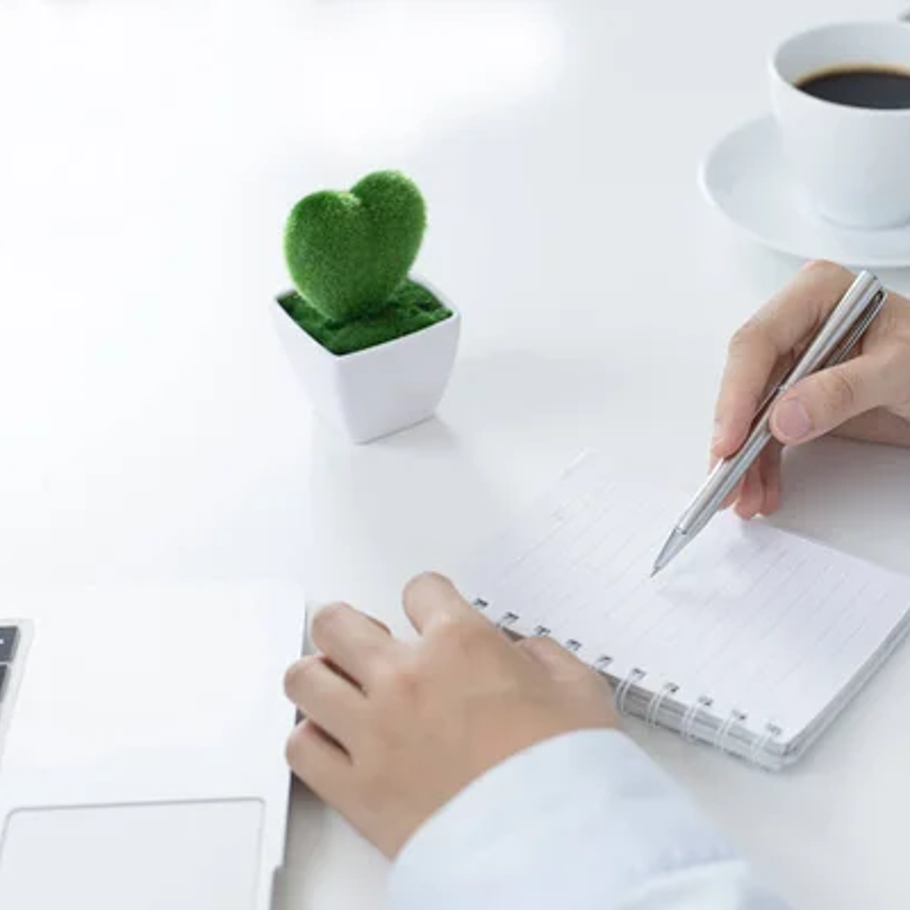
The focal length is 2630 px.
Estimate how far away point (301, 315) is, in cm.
98.1
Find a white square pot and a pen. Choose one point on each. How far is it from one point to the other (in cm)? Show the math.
White square pot: pixel (374, 374), depth ≈ 97.8 cm
Pen: pixel (760, 431), depth ≈ 95.9 cm
Difference in the image plane ≈ 14.4 cm
Depth difference = 97.8 - 95.9 = 1.9 cm
Straight-line distance = √(difference in the image plane² + depth difference²) = √(14.4² + 1.9²) = 14.5 cm
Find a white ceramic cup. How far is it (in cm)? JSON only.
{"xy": [879, 139], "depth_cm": 107.2}
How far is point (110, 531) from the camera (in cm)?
95.3
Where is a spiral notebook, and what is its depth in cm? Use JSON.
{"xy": [699, 613], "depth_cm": 91.6}
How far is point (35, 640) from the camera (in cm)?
89.2
